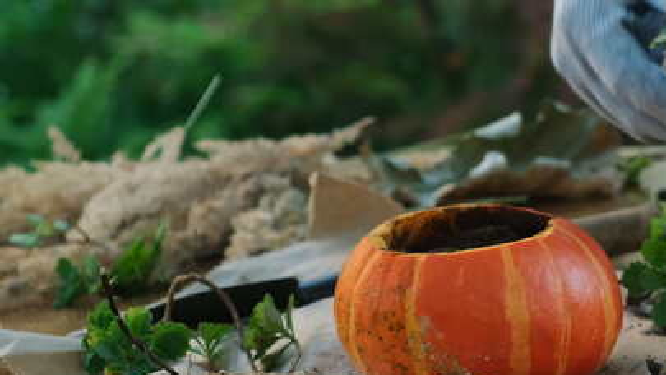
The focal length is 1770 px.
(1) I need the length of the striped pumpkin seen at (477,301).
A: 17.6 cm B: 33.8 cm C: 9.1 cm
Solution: A
